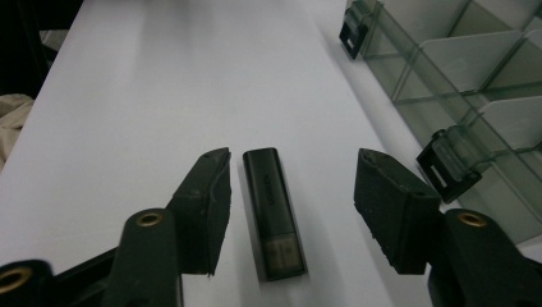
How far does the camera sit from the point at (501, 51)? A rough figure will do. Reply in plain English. Somewhere near 6 in.
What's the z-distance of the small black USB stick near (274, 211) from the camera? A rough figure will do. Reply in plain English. Close to 5 in.
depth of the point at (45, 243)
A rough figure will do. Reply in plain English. Depth: 5 in.
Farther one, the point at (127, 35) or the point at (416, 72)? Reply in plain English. I'd go with the point at (127, 35).
